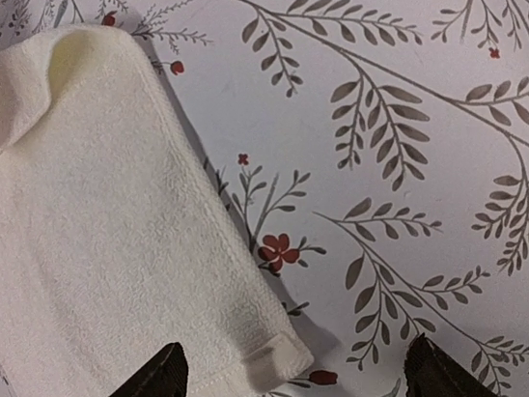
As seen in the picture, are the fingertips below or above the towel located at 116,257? below
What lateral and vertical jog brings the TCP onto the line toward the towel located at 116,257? left 7.5 centimeters and up 1.0 centimeters
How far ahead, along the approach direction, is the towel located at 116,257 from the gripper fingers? 3.8 centimeters
